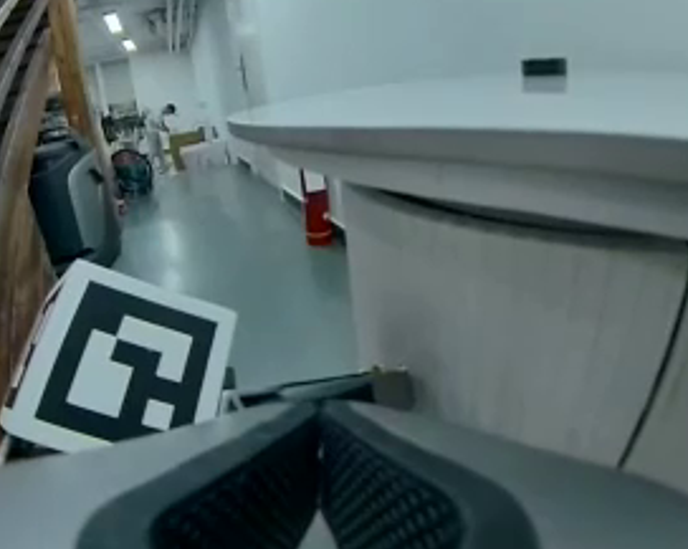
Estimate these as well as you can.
Pixel x=137, y=228 is it farther from camera than pixel x=297, y=89? (yes/no)
Yes
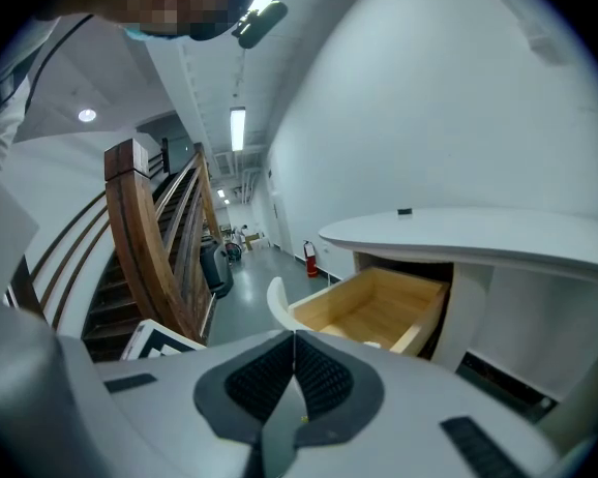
Pixel x=345, y=273 is it farther from camera than pixel x=330, y=115? (yes/no)
Yes
